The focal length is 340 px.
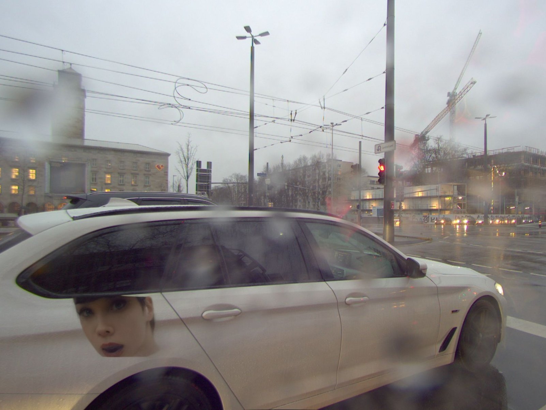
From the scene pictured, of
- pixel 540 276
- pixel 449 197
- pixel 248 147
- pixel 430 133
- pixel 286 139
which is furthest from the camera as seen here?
pixel 449 197

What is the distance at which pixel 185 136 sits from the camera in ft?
73.2

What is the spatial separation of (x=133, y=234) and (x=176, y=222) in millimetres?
246

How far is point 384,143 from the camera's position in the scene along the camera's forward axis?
1451 cm

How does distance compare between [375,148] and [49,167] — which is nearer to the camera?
[375,148]

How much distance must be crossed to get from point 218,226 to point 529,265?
354 inches

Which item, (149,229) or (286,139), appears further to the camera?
(286,139)

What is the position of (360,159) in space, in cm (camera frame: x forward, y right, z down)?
(1510, 396, -200)

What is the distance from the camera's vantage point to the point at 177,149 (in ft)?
73.9

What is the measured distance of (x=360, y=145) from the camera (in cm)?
1498

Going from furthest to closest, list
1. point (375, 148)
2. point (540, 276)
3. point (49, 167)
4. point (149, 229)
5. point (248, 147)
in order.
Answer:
1. point (49, 167)
2. point (248, 147)
3. point (375, 148)
4. point (540, 276)
5. point (149, 229)

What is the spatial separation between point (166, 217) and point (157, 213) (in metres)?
0.06

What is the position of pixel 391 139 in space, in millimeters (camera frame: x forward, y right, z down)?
(14218, 5087, -2667)

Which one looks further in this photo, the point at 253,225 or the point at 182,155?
the point at 182,155

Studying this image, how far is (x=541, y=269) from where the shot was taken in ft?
26.0

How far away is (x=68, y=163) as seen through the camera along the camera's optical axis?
157ft

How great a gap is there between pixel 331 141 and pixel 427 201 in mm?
68887

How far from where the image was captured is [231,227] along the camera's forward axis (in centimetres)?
222

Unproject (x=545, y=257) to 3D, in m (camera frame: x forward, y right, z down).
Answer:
(9.82, 8.22, 1.52)

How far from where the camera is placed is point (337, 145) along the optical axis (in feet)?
49.5

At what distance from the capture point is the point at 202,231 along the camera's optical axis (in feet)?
6.92

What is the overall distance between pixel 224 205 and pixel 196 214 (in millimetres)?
232

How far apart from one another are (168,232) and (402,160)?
1389cm
